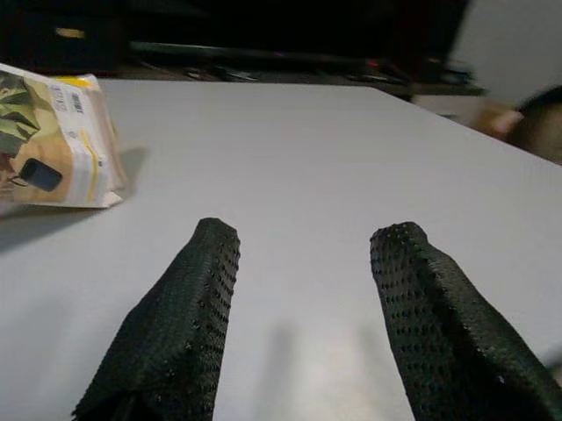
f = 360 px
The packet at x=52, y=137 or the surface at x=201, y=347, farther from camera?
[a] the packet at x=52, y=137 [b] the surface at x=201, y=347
a
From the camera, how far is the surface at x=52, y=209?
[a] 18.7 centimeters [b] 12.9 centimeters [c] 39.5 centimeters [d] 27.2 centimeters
d
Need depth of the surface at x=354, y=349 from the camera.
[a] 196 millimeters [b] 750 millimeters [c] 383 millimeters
a
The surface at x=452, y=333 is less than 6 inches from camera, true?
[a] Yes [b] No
a
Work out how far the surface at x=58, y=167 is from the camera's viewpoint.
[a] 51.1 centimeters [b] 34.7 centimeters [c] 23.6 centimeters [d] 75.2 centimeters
c
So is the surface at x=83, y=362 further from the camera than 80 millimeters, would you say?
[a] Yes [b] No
a
